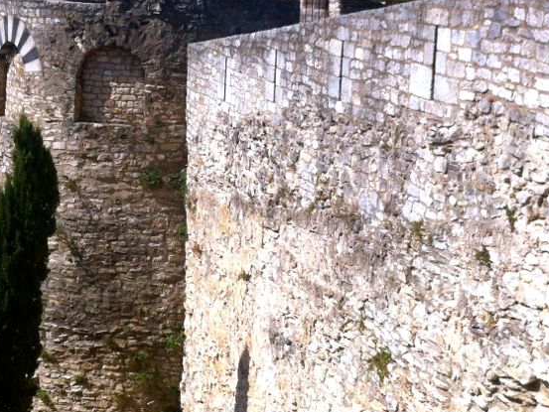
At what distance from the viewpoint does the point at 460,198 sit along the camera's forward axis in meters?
6.18

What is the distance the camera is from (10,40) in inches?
493

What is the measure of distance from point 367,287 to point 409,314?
673 mm

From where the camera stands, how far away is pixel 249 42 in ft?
31.5

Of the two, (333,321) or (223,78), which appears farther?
(223,78)

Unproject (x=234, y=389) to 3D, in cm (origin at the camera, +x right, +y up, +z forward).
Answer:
(-38, -172, 1046)

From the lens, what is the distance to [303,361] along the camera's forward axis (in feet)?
28.5

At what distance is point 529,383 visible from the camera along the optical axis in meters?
5.55

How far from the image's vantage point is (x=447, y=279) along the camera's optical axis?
637 cm

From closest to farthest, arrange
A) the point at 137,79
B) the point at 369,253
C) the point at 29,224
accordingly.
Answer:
the point at 369,253 → the point at 29,224 → the point at 137,79

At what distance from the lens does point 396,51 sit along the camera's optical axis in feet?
22.6

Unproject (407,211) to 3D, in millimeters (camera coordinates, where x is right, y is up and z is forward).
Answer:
(813, -35, 6810)

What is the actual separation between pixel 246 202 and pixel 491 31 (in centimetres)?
448

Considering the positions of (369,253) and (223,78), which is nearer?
(369,253)

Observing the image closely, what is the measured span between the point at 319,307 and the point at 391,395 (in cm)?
133

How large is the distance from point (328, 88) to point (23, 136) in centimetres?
346

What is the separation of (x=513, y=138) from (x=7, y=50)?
8.50 metres

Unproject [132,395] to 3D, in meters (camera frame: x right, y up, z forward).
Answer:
(-1.63, -2.17, 12.72)

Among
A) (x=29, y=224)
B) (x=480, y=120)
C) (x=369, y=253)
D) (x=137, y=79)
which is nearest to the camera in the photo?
(x=480, y=120)

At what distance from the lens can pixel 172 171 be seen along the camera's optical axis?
12340mm

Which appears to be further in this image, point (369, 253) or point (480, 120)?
point (369, 253)

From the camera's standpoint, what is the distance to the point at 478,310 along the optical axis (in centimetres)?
602

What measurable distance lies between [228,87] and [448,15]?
170 inches
